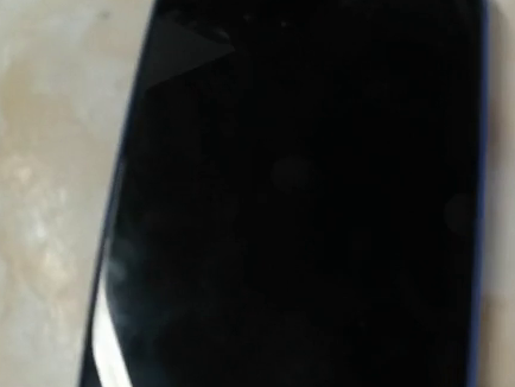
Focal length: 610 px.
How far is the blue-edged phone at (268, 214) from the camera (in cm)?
11.6
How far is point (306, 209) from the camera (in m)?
0.11
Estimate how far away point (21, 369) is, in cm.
11.0
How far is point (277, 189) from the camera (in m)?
0.11
